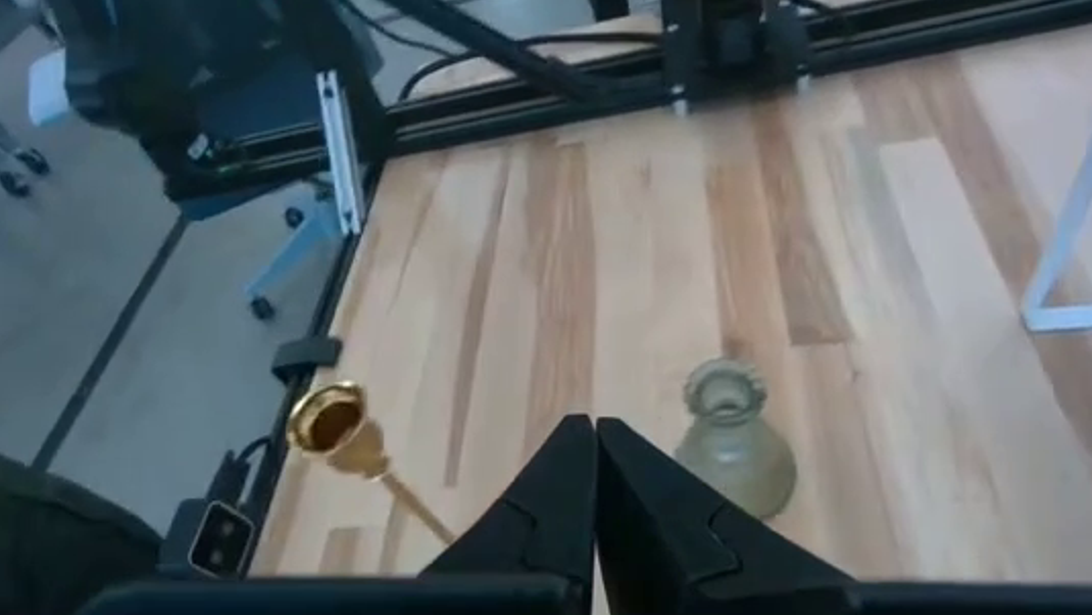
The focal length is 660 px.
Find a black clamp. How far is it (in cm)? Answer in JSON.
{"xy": [311, 354], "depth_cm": 54.3}
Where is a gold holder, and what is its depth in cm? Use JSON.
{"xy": [333, 430], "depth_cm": 25.5}
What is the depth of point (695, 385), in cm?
32.8
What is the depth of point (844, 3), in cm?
63.2
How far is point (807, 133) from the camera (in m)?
0.544
